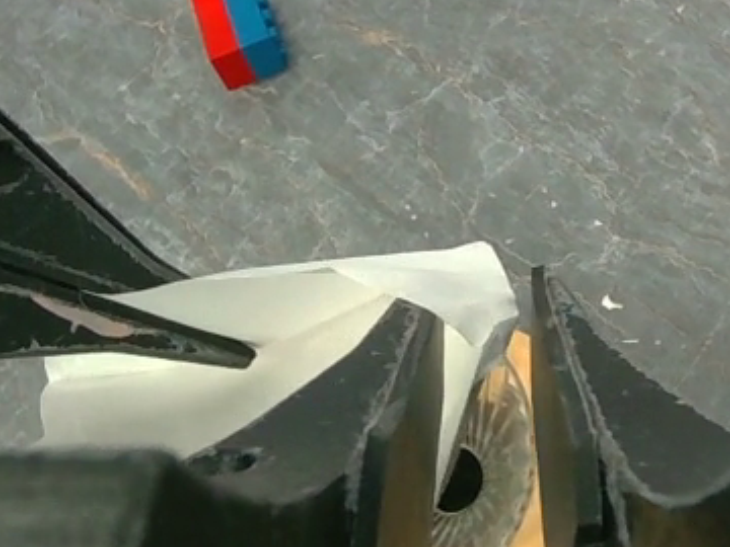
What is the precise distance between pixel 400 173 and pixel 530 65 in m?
0.103

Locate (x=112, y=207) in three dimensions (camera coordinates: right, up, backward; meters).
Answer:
(-0.146, 0.040, -0.541)

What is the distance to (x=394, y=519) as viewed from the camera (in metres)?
0.074

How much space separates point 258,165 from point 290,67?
0.072 metres

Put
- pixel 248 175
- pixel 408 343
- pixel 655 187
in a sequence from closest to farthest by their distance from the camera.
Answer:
pixel 408 343, pixel 655 187, pixel 248 175

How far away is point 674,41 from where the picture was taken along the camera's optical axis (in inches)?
19.37

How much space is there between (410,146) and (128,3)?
0.242 m

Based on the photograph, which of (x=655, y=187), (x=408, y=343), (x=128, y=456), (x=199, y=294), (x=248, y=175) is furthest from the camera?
(x=248, y=175)

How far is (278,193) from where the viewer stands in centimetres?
51.6

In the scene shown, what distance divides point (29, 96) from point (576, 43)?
13.95 inches

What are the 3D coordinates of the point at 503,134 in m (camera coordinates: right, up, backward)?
(0.080, 0.080, -0.494)

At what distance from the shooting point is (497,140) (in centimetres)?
49.4

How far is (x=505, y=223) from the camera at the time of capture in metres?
0.470

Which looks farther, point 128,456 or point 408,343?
point 408,343

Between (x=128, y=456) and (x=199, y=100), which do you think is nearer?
(x=128, y=456)

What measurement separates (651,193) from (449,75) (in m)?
0.145

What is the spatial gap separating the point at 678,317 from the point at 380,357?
354 millimetres

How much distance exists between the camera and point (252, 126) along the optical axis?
54.1 centimetres

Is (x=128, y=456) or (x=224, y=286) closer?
(x=128, y=456)

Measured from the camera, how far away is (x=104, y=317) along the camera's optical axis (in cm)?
16.7

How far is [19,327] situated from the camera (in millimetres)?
156

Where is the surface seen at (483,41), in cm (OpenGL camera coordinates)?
(7.3, 14.3, -52.6)

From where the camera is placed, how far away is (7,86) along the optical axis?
604 mm
